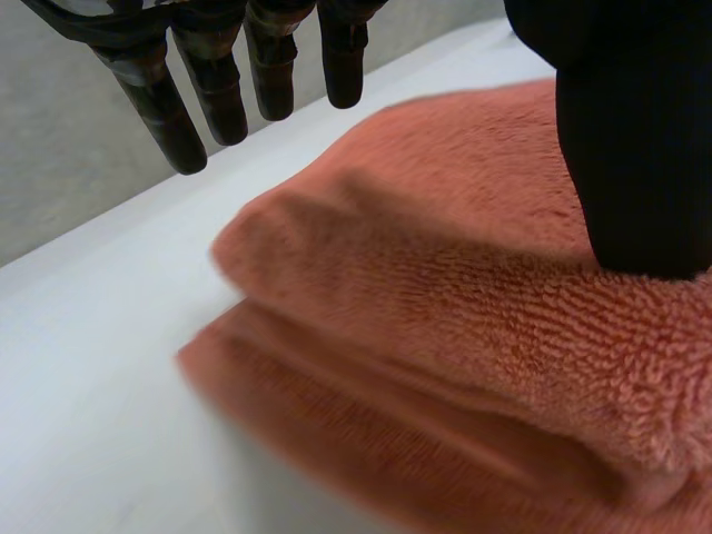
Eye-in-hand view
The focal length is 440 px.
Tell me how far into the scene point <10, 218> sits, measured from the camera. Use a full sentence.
Point <10, 218> appears at a camera distance of 0.524 metres.
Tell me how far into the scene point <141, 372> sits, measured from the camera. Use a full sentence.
Point <141, 372> appears at a camera distance of 0.218 metres.
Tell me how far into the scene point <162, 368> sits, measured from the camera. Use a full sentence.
Point <162, 368> appears at a camera distance of 0.214 metres.
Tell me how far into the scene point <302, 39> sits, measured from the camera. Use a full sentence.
Point <302, 39> appears at a camera distance of 0.688 metres.
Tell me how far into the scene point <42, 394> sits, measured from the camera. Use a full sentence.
Point <42, 394> appears at a camera distance of 0.231 metres.
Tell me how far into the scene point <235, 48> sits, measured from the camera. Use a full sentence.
Point <235, 48> appears at a camera distance of 0.633 metres.
